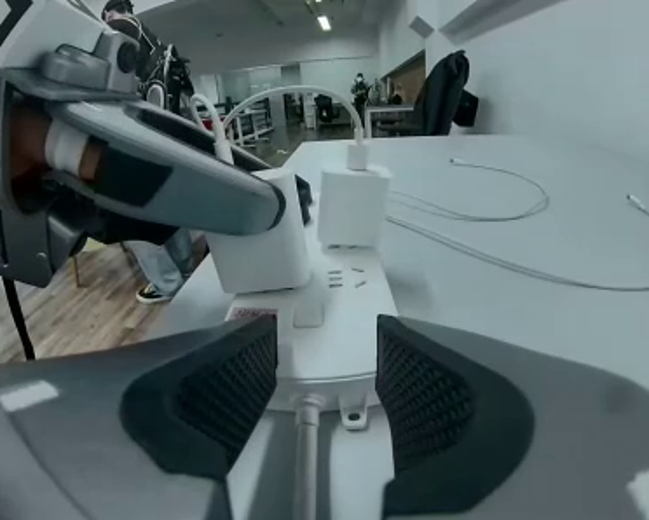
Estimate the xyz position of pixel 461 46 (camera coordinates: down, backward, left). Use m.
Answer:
(-1.792, -1.607, -1.223)

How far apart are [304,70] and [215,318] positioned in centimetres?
537.0

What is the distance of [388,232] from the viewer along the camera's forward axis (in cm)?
26.3

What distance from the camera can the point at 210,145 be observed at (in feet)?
0.52

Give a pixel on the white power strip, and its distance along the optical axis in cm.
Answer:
(327, 314), 14.4 cm

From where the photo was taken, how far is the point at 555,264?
0.18 m

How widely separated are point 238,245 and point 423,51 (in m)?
3.69

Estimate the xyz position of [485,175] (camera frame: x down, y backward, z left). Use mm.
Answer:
(-134, -389, -280)

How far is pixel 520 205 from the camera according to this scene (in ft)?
0.92

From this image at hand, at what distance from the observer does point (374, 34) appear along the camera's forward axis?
3.62 metres

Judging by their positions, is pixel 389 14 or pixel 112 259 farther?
pixel 389 14

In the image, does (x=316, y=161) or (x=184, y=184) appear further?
(x=316, y=161)

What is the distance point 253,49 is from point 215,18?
1064 millimetres

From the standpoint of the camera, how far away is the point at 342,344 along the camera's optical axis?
12.7cm

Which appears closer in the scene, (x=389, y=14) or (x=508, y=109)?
(x=508, y=109)

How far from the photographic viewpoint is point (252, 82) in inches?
169.62

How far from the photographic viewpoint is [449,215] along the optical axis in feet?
0.91

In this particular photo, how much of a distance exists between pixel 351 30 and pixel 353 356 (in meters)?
5.52
